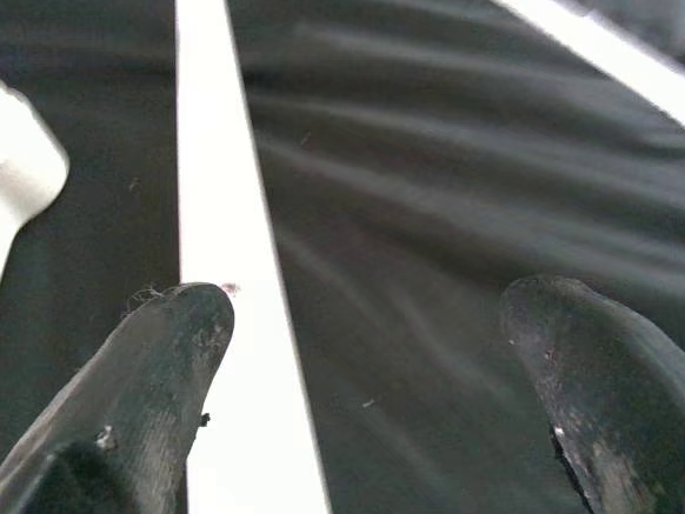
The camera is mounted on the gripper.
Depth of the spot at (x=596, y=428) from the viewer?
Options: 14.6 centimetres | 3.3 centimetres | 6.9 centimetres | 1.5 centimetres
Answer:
6.9 centimetres
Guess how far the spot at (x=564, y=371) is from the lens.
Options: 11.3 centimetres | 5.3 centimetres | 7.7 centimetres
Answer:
7.7 centimetres
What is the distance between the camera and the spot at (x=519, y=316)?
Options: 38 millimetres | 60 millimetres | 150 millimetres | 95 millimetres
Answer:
95 millimetres
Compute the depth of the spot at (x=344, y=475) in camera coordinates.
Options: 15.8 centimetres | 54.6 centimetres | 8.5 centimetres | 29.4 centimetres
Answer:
15.8 centimetres
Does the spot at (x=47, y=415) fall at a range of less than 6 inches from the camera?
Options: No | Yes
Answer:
Yes
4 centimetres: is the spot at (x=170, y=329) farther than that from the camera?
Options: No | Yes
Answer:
Yes
